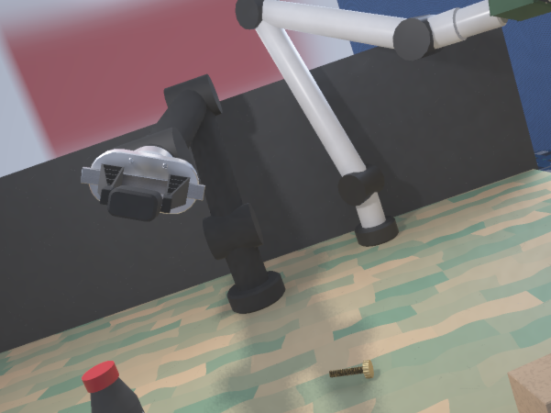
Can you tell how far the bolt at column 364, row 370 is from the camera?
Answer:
51.6 centimetres.
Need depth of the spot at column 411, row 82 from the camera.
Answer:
101.6 centimetres.
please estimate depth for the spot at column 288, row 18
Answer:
88.8 centimetres.
